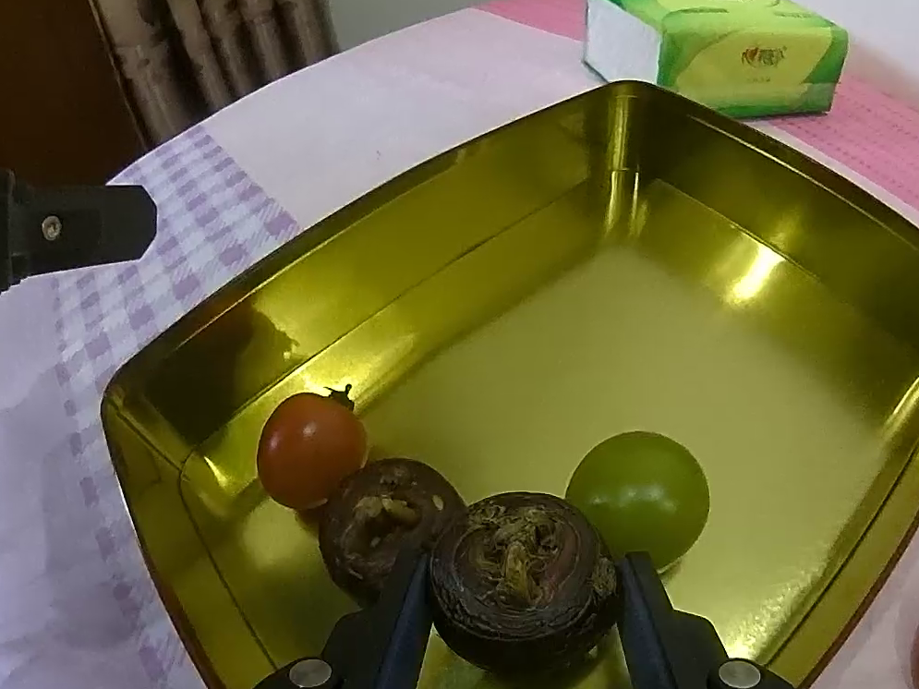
**Sliding the camera sideways to get the tomato at (x=639, y=486) out of the shot quickest, which way should it move, right or left? Format: JSON**
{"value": "left"}

**If the camera rolled a full turn around its lens axis, which side of the image would the tomato at (x=639, y=486) be on, left or right? Format: JSON**
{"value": "right"}

**After the wrist spins the camera 180 degrees about its viewing axis, where does the gold tin at (x=623, y=257) appear, left or right? Format: JSON**
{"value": "left"}

